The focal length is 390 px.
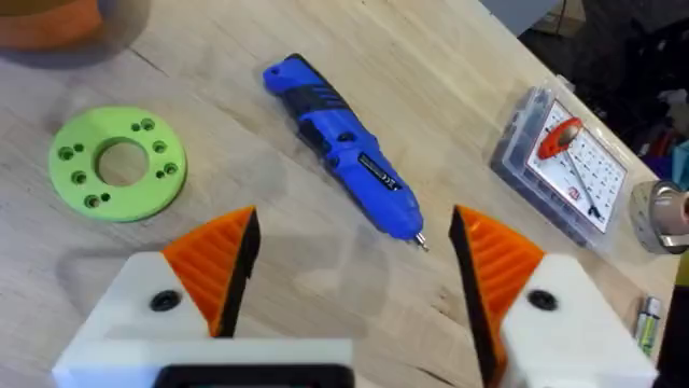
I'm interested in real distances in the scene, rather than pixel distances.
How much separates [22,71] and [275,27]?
205 millimetres

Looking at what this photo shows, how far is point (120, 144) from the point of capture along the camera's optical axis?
0.31 metres

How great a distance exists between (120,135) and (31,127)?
0.206 ft

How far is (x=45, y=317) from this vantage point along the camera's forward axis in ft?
0.92

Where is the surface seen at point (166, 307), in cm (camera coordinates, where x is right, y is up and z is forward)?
(-5.5, -3.6, 11.8)

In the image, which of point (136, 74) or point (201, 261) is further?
point (136, 74)

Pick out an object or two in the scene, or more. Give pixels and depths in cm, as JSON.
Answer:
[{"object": "blue screwdriver", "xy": [345, 146], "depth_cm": 35.2}]

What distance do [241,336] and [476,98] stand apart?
366 millimetres

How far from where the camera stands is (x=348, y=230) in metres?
0.39

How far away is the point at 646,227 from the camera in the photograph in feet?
1.77

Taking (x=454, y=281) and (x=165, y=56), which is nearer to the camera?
(x=165, y=56)

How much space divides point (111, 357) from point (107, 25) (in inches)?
12.54

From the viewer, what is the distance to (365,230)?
1.285 ft

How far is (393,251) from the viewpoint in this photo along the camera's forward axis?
1.317 ft

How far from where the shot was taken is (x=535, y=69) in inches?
20.61

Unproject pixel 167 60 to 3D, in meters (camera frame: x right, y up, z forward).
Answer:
(-0.156, 0.109, 0.338)

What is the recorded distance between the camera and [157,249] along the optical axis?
1.036 ft

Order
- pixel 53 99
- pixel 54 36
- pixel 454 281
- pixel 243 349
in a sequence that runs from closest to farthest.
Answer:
pixel 243 349 < pixel 54 36 < pixel 53 99 < pixel 454 281
